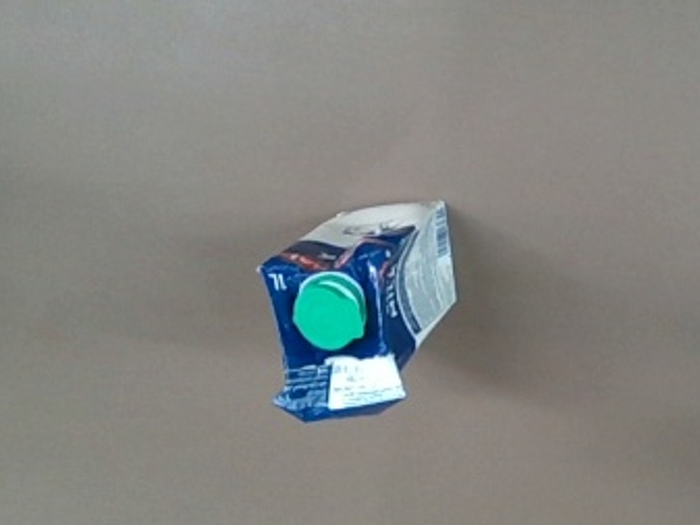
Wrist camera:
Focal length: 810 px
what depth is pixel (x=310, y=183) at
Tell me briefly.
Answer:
It's 56.0 centimeters away.
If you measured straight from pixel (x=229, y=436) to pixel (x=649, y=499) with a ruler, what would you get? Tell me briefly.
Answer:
About 30.8 centimeters.
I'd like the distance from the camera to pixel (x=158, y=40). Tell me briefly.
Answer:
Around 56.5 centimeters.
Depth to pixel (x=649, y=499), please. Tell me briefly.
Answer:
Maybe 54.6 centimeters.
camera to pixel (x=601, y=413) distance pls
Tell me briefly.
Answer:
Depth: 54.3 centimeters.
